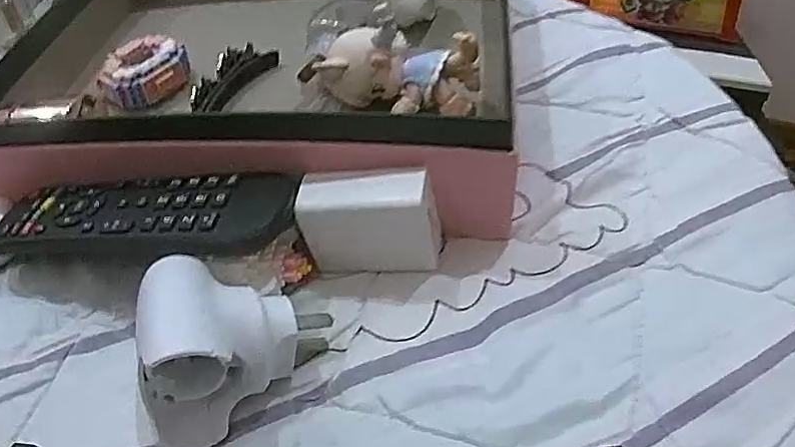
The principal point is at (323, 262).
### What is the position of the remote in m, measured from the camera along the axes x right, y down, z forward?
[-0.041, -0.024, 0.231]

